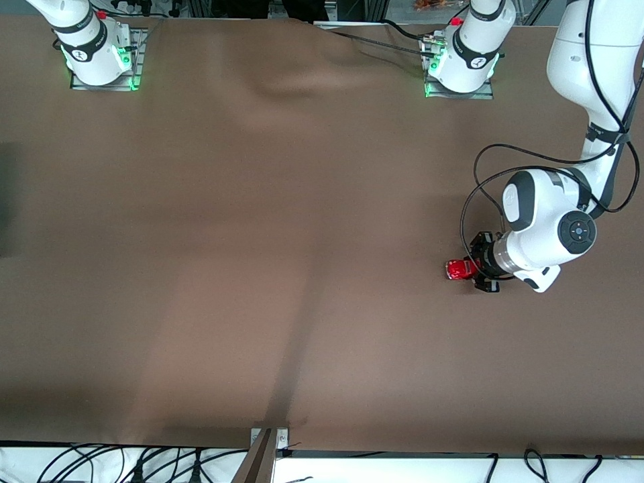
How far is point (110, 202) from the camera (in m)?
1.141
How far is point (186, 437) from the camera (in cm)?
95.9
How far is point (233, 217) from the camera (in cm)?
112.6
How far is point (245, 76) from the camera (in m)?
1.245
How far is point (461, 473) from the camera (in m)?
0.946
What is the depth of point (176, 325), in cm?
103.8
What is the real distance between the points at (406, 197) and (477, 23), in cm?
45.1
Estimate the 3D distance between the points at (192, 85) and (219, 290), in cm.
60.7
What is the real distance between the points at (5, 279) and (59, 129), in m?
0.432
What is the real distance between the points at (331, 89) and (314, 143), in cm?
17.8
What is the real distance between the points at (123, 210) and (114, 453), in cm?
57.5
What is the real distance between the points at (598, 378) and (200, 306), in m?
0.937
